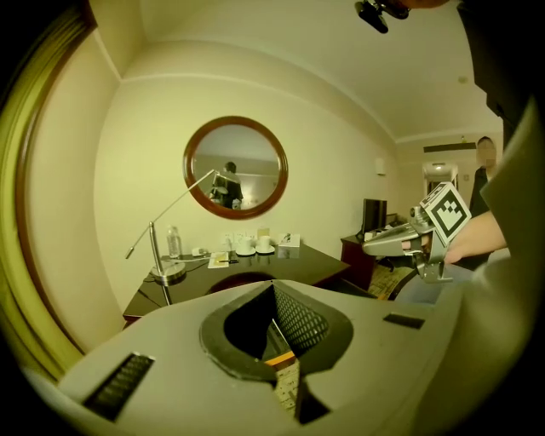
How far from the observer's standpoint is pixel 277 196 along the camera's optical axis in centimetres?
104.5

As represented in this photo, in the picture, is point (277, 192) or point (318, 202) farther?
point (318, 202)

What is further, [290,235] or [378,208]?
[378,208]

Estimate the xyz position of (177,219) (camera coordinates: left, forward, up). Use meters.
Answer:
(0.625, 0.775, -0.022)

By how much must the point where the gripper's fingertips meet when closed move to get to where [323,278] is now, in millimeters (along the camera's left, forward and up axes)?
(-266, 474, -264)

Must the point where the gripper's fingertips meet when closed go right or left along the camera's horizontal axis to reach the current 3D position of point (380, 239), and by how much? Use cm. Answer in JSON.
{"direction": "right", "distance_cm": 19.5}

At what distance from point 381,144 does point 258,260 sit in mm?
3003

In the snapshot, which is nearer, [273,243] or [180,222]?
[180,222]

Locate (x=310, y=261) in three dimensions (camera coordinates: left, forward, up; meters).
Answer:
(-0.264, 0.772, -0.292)

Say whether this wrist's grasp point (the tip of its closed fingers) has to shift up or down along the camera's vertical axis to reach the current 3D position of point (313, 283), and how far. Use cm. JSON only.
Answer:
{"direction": "down", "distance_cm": 26.9}

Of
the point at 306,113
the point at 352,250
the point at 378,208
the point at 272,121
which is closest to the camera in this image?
the point at 272,121

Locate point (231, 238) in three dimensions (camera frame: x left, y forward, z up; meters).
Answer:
(0.283, 0.939, -0.172)

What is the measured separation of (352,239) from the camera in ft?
4.451

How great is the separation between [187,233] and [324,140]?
1556 millimetres

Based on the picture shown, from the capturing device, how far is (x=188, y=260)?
2.406 feet

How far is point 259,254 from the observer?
887 mm

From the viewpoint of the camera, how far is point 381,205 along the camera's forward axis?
1522 millimetres

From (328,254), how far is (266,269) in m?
0.994

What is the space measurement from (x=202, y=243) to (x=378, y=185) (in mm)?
2673

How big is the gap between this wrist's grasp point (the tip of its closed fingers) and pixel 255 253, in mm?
821

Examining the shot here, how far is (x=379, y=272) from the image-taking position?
1603 millimetres

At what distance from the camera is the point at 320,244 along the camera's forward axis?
51.47 inches

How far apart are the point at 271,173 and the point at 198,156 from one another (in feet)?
1.838

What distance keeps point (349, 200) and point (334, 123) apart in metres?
0.981

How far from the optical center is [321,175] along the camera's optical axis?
1232 mm

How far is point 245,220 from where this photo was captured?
97.2 cm

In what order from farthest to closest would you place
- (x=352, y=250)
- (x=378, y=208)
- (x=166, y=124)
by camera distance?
(x=378, y=208) > (x=352, y=250) > (x=166, y=124)
